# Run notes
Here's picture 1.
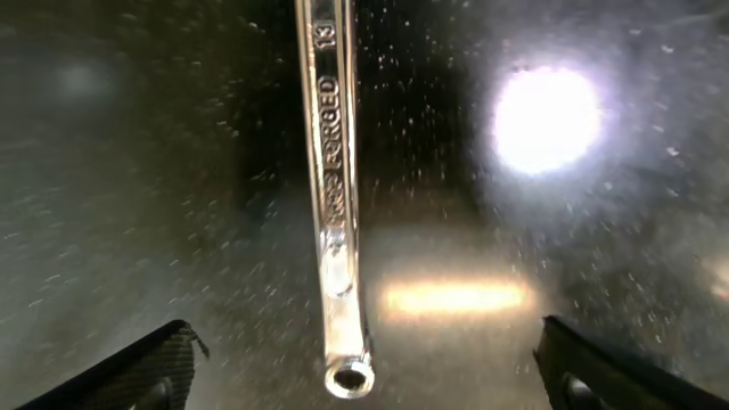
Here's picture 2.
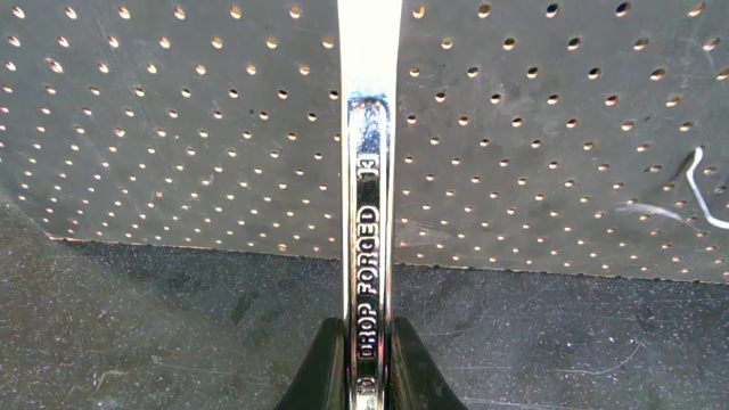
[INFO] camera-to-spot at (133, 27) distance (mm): 169
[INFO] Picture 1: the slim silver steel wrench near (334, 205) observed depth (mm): 105
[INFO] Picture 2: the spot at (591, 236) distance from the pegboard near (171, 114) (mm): 269
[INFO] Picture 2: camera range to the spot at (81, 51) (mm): 181
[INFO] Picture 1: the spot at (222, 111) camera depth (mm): 95
